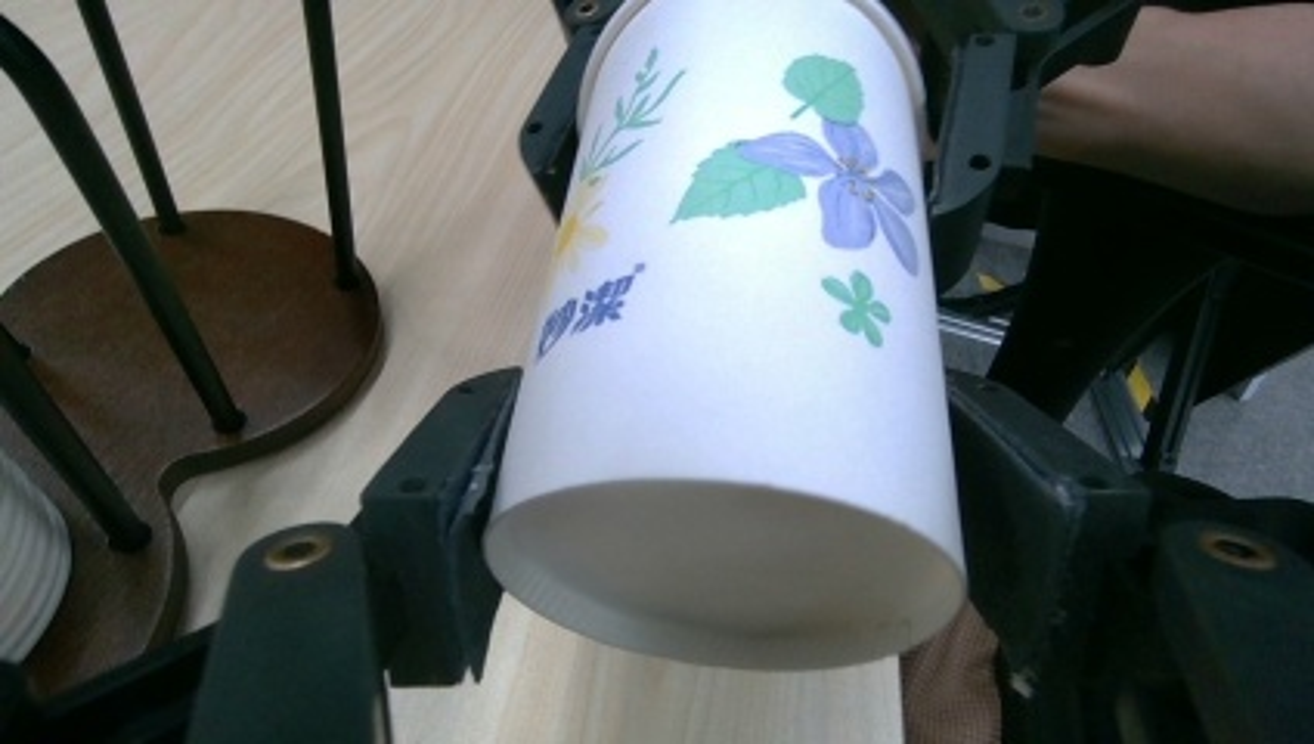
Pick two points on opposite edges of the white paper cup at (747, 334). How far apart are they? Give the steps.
Physical span: about 4.2 cm
Endpoints: (540, 334), (937, 334)
Span in the image = 937 - 540 = 397 px
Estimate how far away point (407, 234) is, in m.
0.272
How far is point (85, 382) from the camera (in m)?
0.189
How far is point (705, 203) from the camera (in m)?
0.068
